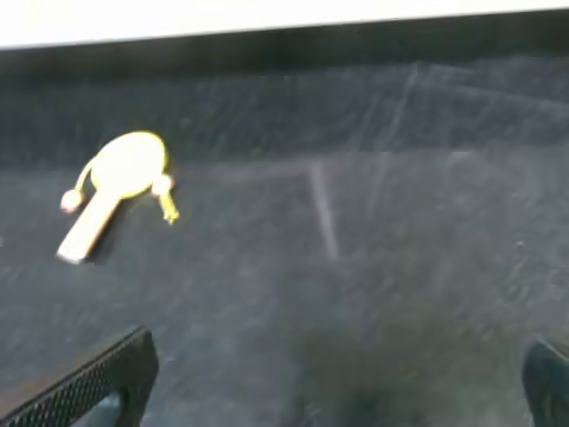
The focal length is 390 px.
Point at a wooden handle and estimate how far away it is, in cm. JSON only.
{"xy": [82, 236], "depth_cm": 25.1}
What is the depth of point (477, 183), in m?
0.265
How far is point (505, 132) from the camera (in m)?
0.281
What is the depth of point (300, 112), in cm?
29.9
